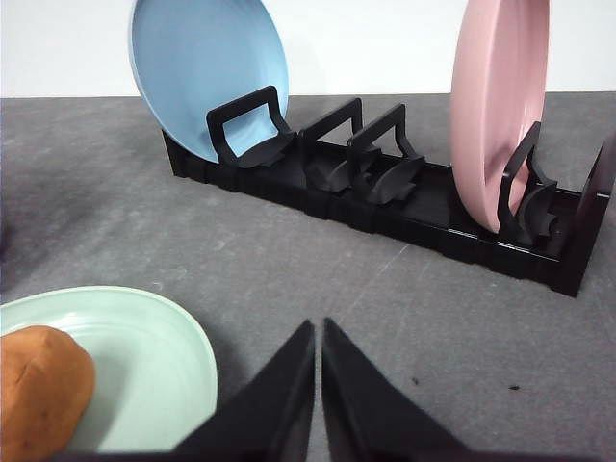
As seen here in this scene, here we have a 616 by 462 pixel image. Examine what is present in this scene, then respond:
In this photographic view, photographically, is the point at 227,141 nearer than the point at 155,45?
No

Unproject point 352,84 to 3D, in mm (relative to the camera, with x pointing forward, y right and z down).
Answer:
(694, 58, -232)

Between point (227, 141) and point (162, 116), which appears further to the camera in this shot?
point (227, 141)

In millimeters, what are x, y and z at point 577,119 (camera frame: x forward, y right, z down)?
(557, 332, -140)

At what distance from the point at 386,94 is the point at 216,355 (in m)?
0.537

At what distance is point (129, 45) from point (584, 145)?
0.483 m

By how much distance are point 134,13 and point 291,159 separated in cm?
20.2

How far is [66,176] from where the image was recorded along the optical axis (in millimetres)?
502

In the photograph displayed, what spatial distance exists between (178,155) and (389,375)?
0.332 metres

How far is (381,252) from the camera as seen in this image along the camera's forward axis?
35.0cm

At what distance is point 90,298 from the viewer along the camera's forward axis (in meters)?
0.288

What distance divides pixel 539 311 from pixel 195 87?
0.379m

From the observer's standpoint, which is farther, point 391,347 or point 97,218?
point 97,218

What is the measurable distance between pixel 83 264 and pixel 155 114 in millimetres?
146

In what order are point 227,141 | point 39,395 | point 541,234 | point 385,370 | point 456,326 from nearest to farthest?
point 39,395 < point 385,370 < point 456,326 < point 541,234 < point 227,141

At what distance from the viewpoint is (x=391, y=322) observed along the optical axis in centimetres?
28.6

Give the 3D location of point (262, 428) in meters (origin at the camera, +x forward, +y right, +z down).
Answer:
(0.072, -0.009, 0.033)

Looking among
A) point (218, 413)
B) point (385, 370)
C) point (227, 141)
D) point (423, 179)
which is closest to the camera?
point (218, 413)

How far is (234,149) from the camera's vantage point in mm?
477

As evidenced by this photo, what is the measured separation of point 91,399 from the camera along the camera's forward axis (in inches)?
9.60

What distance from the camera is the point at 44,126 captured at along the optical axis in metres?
0.655

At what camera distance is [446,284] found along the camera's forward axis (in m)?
0.315

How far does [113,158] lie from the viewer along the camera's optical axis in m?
0.542
